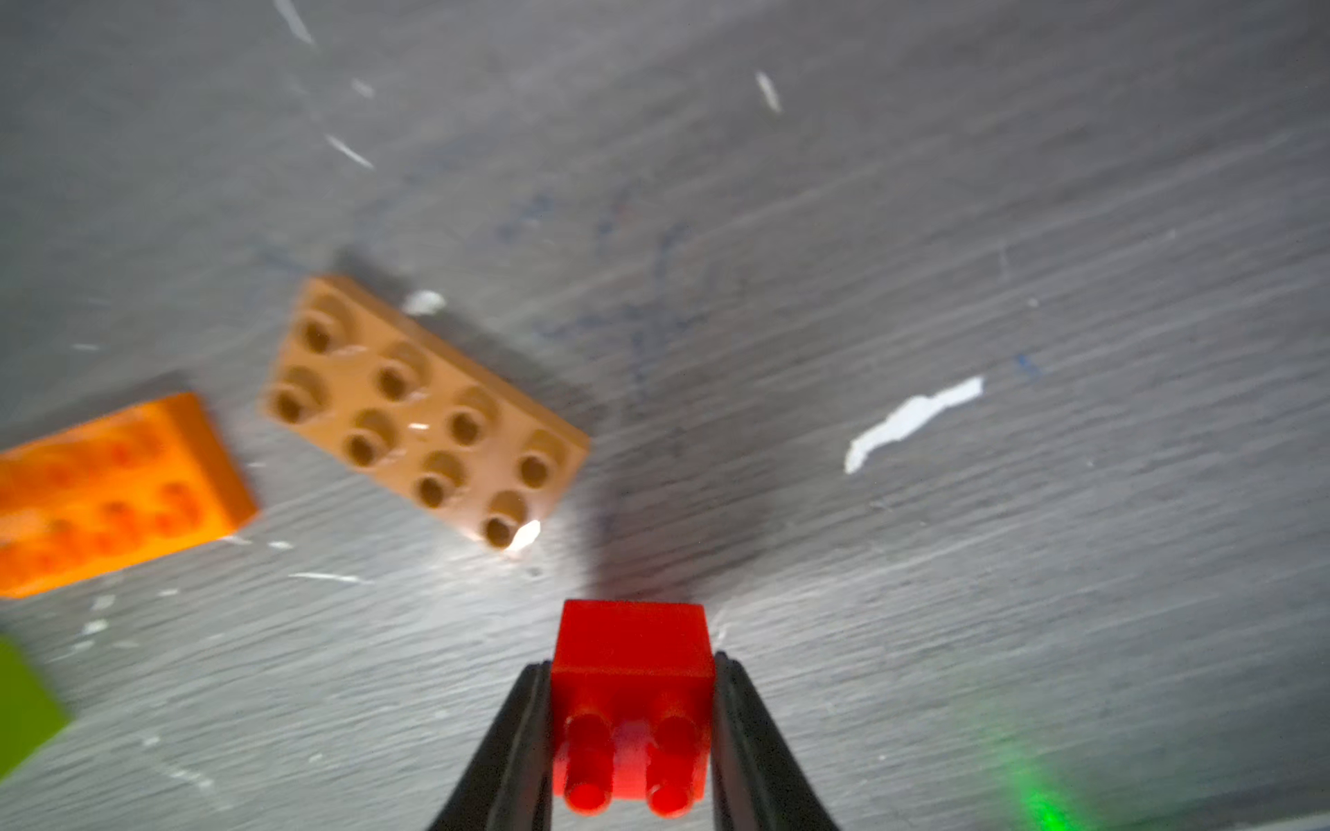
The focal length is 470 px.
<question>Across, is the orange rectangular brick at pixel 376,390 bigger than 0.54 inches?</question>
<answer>Yes</answer>
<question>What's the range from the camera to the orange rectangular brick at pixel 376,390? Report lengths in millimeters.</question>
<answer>92</answer>
